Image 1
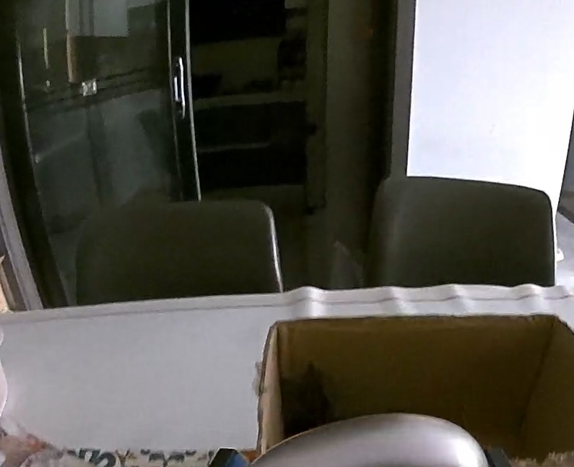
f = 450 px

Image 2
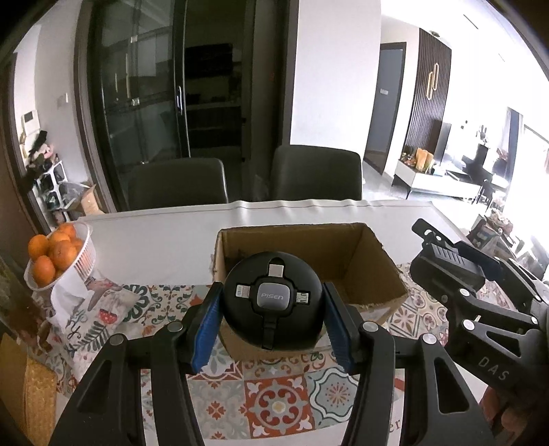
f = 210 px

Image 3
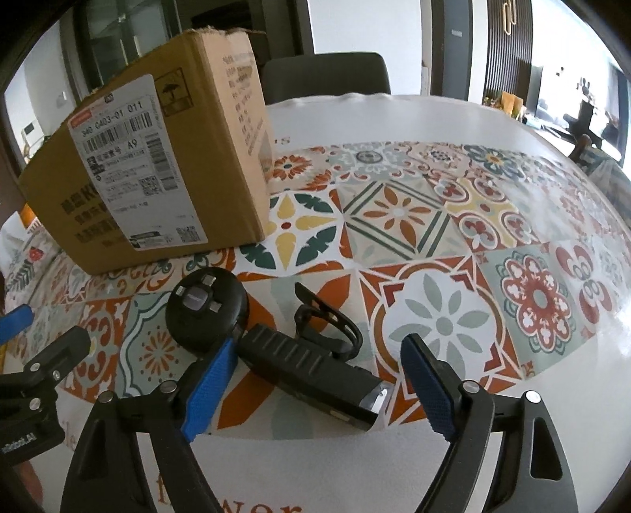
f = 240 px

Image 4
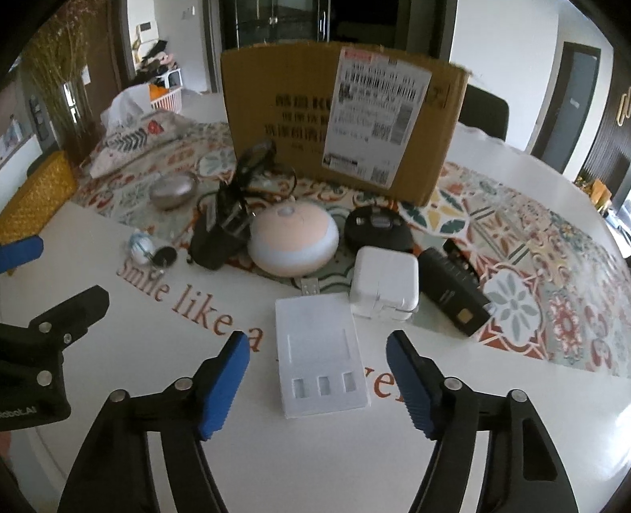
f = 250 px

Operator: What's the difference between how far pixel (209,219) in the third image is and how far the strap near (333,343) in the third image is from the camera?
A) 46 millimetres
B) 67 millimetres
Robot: A)
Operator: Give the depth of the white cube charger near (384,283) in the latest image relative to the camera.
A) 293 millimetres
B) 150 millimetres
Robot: B)
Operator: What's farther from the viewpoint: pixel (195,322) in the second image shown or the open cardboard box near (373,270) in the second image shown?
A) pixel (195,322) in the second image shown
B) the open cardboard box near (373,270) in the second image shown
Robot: B)
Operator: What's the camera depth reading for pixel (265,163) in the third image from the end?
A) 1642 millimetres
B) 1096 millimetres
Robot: A)
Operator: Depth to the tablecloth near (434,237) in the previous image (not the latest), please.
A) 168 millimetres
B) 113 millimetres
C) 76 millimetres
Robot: A)
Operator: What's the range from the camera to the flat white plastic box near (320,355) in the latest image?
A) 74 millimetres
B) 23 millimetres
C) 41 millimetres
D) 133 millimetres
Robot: D)
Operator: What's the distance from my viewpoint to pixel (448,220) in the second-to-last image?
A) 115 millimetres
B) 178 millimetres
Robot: B)
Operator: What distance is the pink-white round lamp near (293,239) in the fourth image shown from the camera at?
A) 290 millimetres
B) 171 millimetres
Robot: B)
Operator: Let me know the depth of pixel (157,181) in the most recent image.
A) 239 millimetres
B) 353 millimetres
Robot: A)
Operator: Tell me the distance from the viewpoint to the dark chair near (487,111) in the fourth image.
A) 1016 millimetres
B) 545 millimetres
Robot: B)
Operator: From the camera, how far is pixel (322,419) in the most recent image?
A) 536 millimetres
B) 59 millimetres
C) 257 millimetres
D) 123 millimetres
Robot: D)
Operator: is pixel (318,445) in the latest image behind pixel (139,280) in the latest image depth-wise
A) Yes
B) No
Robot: B)
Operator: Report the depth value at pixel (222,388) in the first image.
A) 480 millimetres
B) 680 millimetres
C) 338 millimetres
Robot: A)
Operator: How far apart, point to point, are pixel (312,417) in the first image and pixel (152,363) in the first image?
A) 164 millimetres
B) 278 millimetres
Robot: B)
